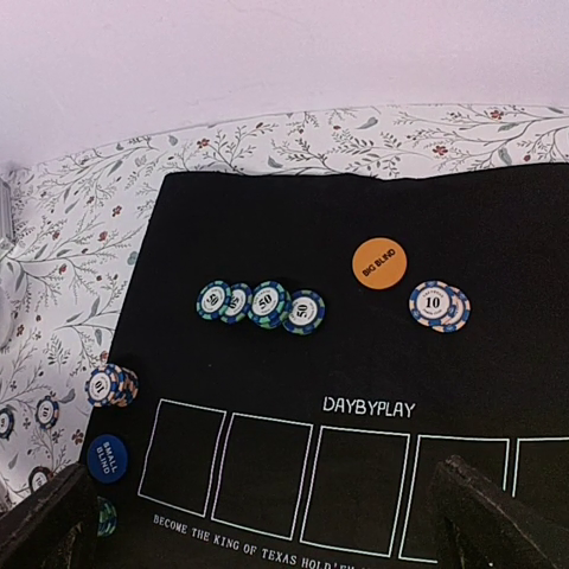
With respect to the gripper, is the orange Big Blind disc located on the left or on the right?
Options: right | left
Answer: right
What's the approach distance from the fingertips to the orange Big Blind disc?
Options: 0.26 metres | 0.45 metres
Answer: 0.26 metres
